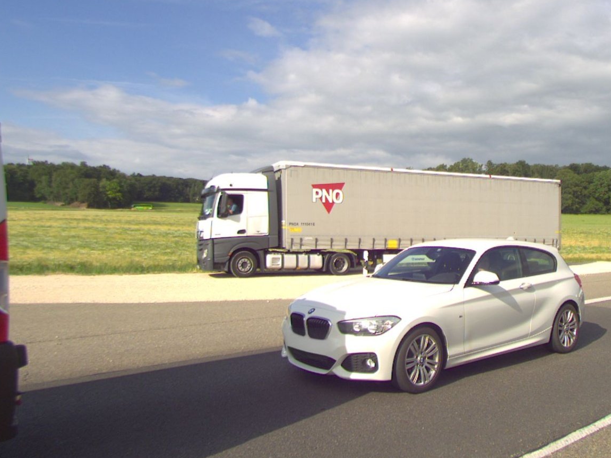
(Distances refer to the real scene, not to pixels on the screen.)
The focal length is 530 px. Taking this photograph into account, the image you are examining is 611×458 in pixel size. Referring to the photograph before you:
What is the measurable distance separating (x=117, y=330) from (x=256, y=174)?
1141 cm

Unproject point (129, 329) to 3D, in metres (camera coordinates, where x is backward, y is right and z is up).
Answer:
(-8.40, -2.65, -1.48)

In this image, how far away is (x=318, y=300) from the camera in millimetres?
5321

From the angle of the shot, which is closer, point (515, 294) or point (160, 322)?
point (515, 294)

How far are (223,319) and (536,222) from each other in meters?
18.5

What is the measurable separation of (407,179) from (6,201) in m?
19.2

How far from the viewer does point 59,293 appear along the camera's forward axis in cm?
1400

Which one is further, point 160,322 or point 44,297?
point 44,297

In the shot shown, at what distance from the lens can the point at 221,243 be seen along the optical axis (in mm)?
18737

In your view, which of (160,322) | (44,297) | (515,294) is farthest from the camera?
(44,297)

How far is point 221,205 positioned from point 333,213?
161 inches

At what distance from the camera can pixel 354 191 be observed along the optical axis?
66.7 feet

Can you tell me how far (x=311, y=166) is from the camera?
19.7 metres

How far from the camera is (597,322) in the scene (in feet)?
27.4

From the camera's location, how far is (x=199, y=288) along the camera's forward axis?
15.2 m

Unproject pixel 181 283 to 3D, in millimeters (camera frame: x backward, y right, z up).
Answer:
(-16806, -3757, -1599)

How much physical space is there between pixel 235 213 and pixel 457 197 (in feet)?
30.8

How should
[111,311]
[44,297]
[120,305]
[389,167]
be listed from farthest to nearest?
[389,167]
[44,297]
[120,305]
[111,311]

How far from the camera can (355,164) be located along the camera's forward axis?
2031 centimetres

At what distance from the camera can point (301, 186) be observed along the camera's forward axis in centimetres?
1963

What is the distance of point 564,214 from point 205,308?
19349mm

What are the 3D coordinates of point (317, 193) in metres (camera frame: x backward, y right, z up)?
(-19.75, 0.48, 1.28)

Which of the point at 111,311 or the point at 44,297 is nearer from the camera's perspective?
the point at 111,311
